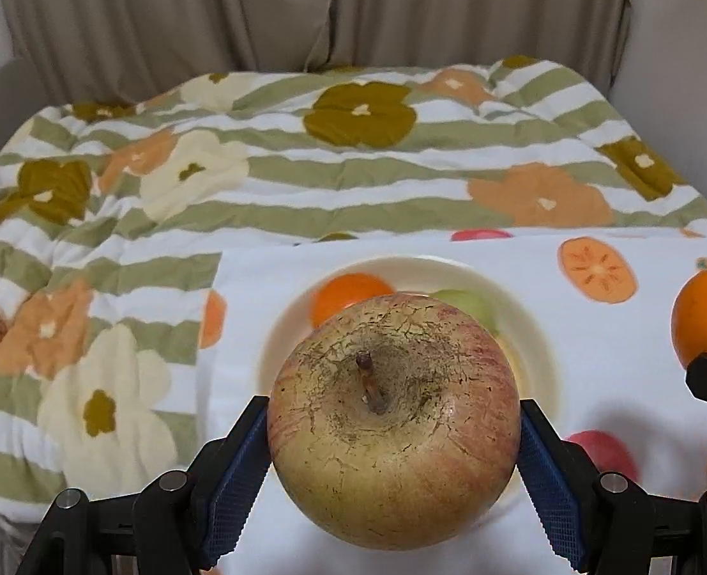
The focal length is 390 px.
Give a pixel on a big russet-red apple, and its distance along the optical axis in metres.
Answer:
[393,421], 0.082 metres

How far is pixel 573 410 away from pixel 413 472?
8.52 inches

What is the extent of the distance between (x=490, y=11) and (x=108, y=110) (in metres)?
1.29

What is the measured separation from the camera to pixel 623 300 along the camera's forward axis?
29.2 cm

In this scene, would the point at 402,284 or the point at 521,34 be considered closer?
the point at 402,284

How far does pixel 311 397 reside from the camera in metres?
0.09

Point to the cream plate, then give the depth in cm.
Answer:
(527,323), 25.2 cm

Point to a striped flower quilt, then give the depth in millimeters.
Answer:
(283, 164), 738 millimeters

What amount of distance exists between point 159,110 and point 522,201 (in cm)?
108.0

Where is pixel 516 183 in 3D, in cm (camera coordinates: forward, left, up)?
(68.3, -30.5, 19.9)

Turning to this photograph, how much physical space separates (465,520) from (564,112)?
1085 millimetres

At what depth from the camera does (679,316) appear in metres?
0.12

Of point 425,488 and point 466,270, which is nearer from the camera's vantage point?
point 425,488

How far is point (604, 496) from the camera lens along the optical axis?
0.06 meters

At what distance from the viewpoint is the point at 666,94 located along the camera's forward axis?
0.83m

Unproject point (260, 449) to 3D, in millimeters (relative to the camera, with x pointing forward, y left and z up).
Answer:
(97, 26, -43)

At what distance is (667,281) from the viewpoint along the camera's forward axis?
302 mm

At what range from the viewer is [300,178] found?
0.72 m

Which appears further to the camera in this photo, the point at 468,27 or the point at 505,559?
the point at 468,27

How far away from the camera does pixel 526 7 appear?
96.3cm
